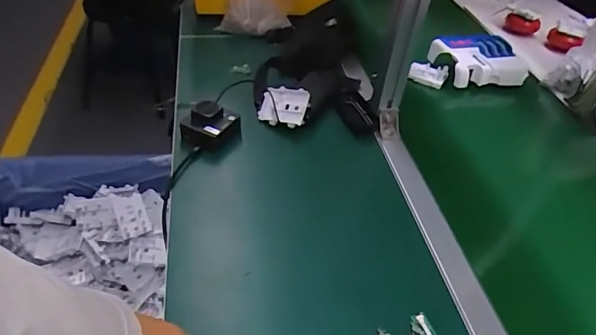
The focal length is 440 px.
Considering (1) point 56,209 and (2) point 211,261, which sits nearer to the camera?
(2) point 211,261

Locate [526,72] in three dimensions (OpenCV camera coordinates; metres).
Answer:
(0.452, -0.189, 0.872)

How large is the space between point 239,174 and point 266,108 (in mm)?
127

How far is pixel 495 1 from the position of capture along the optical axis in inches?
47.22

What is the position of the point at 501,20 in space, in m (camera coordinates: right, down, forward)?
(0.506, -0.367, 1.097)

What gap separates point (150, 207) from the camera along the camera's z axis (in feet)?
3.001

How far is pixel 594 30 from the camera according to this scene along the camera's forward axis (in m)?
0.901

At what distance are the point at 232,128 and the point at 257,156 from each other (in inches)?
2.51

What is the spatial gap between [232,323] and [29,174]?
57.0 centimetres

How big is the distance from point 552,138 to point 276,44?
642 millimetres

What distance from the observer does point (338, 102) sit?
0.820 m

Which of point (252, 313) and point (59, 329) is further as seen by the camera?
point (252, 313)

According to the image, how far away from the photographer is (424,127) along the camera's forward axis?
99.6 centimetres

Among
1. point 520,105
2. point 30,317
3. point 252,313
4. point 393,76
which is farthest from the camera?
point 520,105

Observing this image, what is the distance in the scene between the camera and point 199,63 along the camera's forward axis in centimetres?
94.0

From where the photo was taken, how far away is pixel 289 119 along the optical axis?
73.6 cm

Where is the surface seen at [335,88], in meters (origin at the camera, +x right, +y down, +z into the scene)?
(0.077, -0.164, 0.915)

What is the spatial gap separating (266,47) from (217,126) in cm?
34.5

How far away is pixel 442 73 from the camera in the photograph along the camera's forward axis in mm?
892

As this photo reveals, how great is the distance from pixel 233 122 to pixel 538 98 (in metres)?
0.674

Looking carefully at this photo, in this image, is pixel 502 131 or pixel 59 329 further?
pixel 502 131

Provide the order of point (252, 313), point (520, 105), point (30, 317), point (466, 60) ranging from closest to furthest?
point (30, 317)
point (252, 313)
point (466, 60)
point (520, 105)

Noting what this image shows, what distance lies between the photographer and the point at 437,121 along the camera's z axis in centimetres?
97.8
